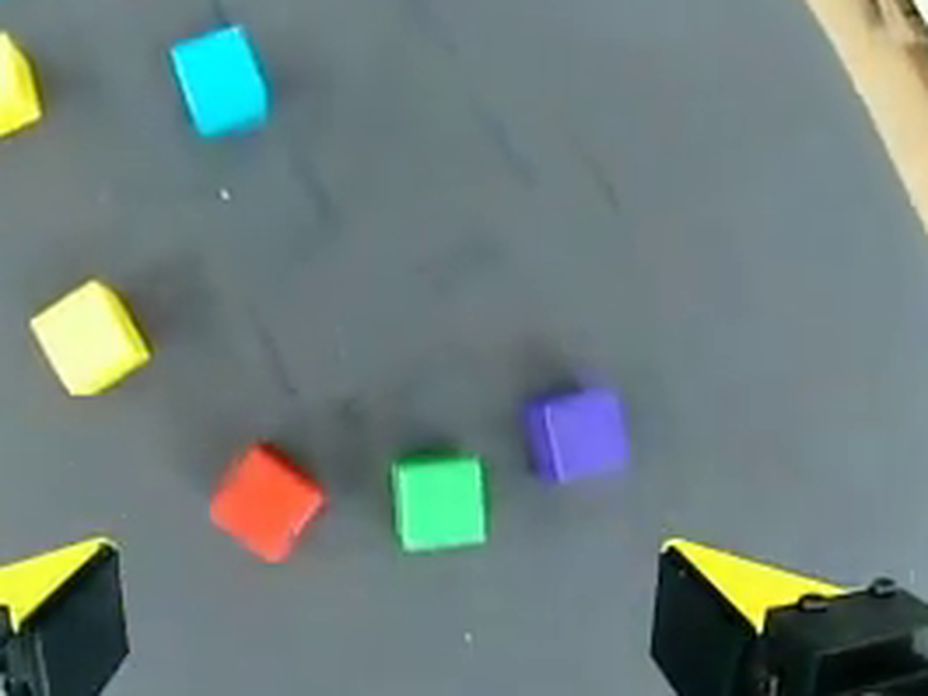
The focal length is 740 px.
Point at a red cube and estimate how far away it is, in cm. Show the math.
Pixel: (264, 501)
Endpoints: (229, 476), (303, 529)
Size in the image = √((303 − 229)² + (529 − 476)²) = 91 px
Real size ≈ 3.2 cm
Depth = focal length × real size / size in the image = 740 × 3.2 / 91 = 26.0 cm
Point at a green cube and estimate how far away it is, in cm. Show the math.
Pixel: (442, 484)
Endpoints: (393, 503), (485, 503)
Size in the image = 485 − 393 = 92 px
Real size ≈ 3.3 cm
Depth = focal length × real size / size in the image = 740 × 3.3 / 92 = 26.5 cm
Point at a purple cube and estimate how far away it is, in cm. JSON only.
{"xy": [576, 431], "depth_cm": 27.1}
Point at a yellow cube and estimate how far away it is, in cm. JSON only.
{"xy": [92, 344], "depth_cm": 25.0}
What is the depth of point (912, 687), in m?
0.06
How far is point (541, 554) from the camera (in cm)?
29.1
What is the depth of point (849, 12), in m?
1.25
